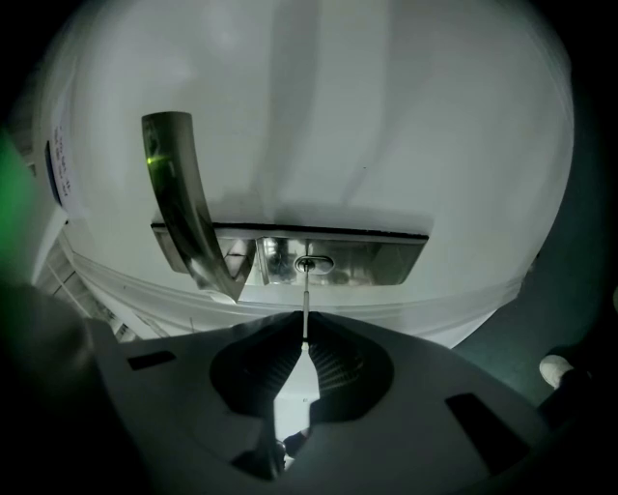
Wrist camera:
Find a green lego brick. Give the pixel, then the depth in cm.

no green lego brick visible

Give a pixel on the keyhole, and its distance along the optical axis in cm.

(313, 263), 14.8 centimeters

